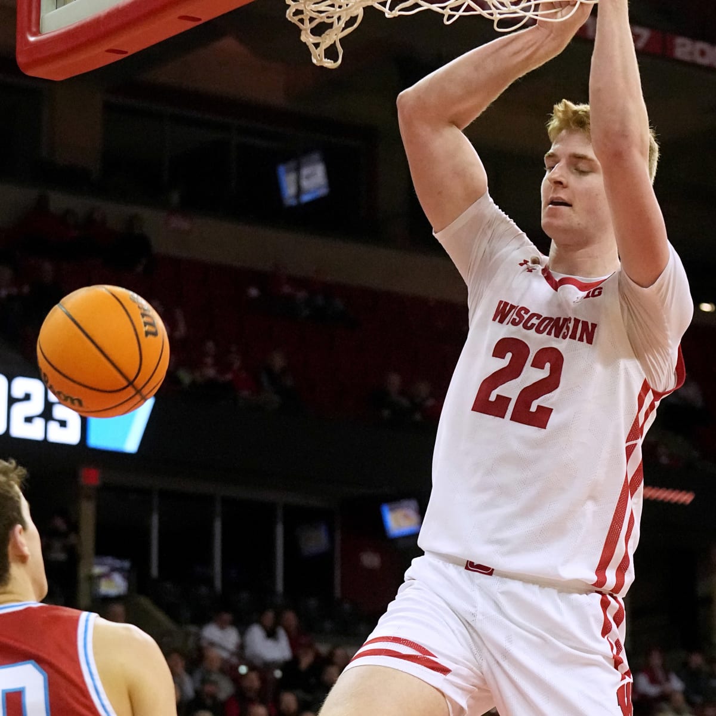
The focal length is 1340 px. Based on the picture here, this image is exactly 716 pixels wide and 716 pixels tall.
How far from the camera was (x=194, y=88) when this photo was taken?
19234mm

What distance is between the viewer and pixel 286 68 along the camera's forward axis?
18500mm

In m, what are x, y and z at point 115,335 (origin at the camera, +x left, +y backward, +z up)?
(1.05, -5.84, 0.10)

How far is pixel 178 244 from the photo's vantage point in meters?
18.4

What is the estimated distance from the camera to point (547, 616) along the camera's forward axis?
3312mm

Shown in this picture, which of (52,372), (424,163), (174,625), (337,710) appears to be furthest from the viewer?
(174,625)

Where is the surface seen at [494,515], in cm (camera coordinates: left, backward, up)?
(-35, -341, -40)

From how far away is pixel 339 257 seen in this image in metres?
19.6

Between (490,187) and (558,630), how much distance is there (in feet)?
57.0

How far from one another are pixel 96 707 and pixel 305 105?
16866mm

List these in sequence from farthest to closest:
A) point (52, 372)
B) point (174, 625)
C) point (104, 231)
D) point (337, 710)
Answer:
point (104, 231) → point (174, 625) → point (52, 372) → point (337, 710)

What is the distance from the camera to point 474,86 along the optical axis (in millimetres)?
3666

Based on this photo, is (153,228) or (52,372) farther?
(153,228)

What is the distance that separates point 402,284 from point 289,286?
2049 mm

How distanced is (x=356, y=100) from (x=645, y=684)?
9.09m

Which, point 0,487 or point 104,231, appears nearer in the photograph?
point 0,487

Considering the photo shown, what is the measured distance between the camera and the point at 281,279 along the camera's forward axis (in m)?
18.9

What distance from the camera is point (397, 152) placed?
20.7m

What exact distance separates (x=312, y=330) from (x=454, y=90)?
600 inches

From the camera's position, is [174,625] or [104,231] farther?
[104,231]

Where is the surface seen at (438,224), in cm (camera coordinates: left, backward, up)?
(-23, -383, 38)

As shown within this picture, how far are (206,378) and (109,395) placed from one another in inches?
411

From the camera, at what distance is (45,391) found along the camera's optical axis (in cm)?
1388
